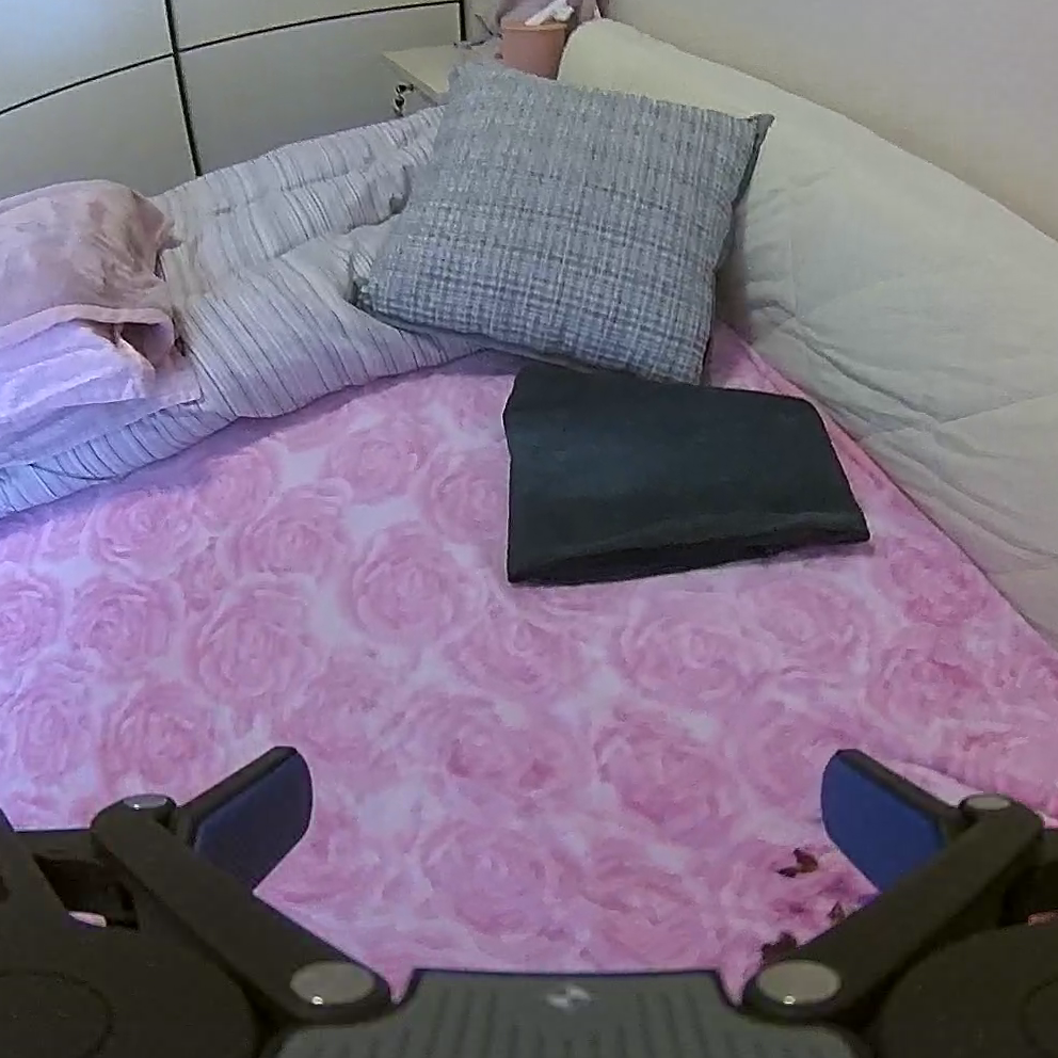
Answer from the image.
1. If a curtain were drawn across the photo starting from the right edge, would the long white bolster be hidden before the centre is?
yes
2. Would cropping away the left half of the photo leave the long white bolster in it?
yes
